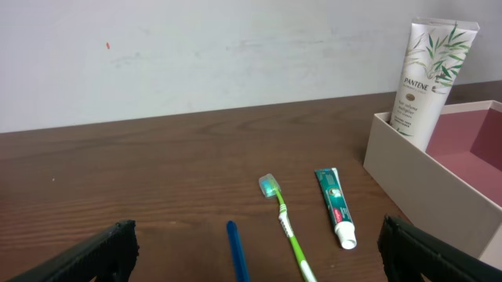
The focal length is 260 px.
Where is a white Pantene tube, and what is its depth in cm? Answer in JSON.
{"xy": [441, 37], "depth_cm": 25.9}
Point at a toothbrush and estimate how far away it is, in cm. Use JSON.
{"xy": [269, 185], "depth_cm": 36.3}
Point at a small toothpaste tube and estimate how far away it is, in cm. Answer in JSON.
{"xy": [326, 175], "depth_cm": 36.7}
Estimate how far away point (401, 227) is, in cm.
8.3
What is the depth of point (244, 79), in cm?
60.1
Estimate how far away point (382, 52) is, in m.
0.611
